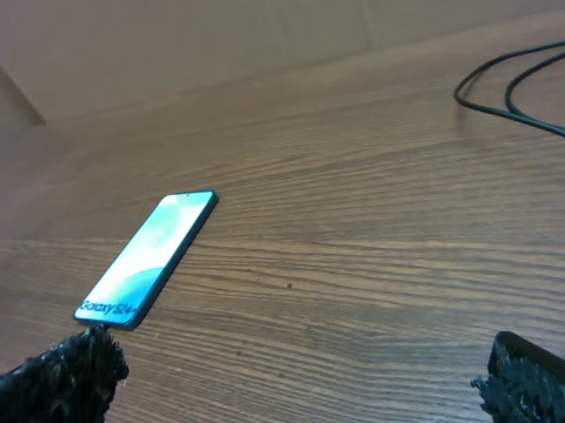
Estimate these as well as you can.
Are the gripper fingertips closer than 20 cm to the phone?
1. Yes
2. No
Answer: 2
